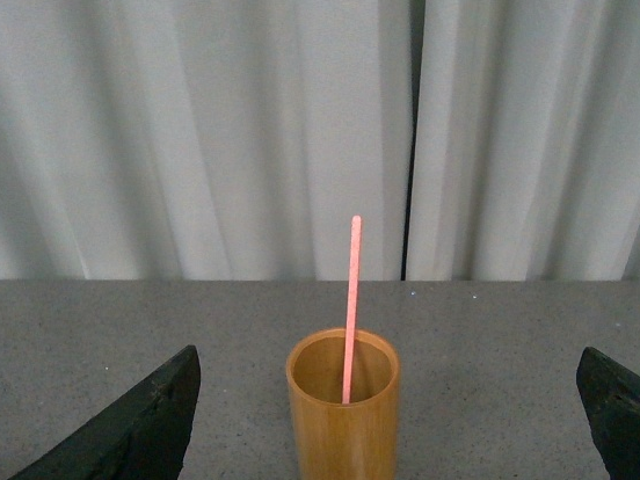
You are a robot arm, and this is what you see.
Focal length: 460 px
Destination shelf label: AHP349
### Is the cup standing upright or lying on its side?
Standing upright

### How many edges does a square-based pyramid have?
Eight edges

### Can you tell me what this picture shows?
A brownish-orange cup with a pink stick in it stands on a dark grey surface in front of a pale grey curtain, with two black gripper fingers at the sides.

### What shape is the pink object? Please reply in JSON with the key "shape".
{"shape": "long thin stick"}

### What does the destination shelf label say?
The destination shelf label says AHP349.

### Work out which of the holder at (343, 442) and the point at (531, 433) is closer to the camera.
The holder at (343, 442)

